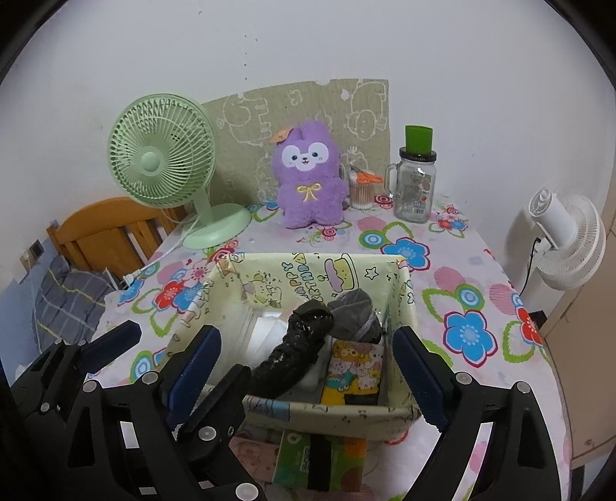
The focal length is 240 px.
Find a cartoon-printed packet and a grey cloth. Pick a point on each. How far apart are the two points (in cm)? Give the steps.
Cartoon-printed packet: pixel (354, 374), depth ≈ 19.8 cm
Grey cloth: pixel (352, 312), depth ≈ 22.1 cm
Gap across the image ≈ 5.5 cm
Depth gap = 22.1 - 19.8 = 2.3 cm
Total distance = √(gap across the image² + depth gap²) = √(5.5² + 2.3²) = 6.0 cm
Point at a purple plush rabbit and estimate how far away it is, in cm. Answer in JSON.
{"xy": [308, 177], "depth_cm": 42.3}
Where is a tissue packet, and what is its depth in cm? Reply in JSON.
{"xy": [320, 459], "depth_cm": 14.4}
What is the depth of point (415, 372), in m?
0.085
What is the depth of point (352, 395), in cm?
18.3
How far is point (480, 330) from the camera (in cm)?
23.6
